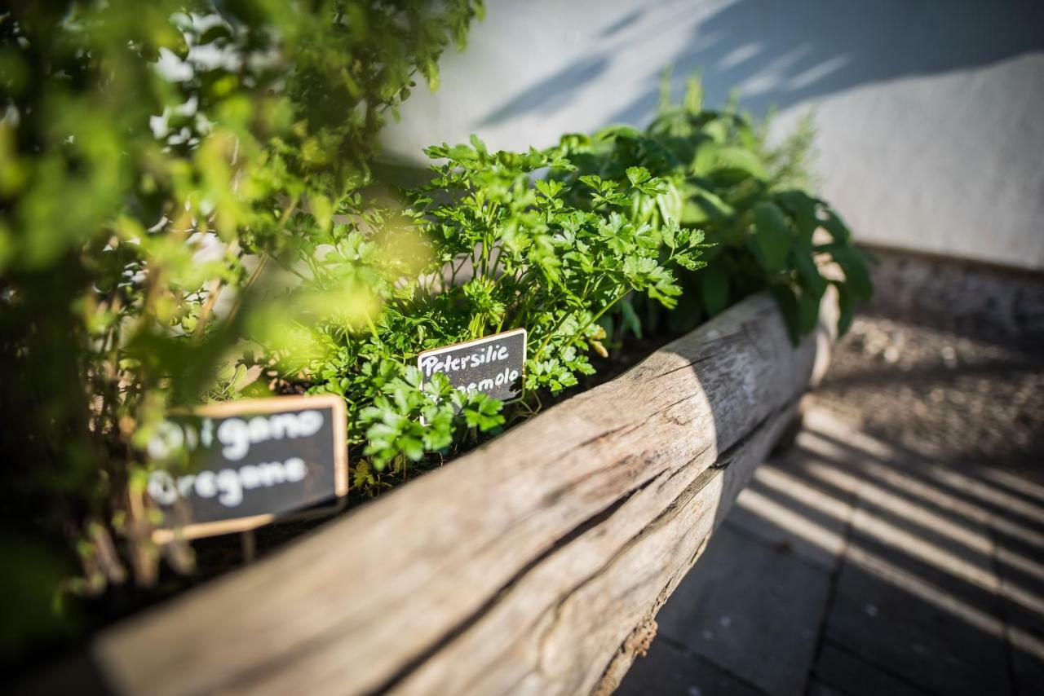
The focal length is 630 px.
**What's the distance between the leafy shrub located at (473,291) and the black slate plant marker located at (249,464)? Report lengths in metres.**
Approximately 0.171 m.

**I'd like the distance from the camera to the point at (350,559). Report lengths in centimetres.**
Approximately 26.8 cm.

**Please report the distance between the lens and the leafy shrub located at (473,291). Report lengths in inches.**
It's 16.1 in away.

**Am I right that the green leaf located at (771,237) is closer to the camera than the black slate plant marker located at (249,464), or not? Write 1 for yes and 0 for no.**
0

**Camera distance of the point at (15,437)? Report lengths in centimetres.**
It's roughly 28.9 cm from the lens.

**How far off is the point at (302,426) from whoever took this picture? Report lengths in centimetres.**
It's 32.3 cm away.

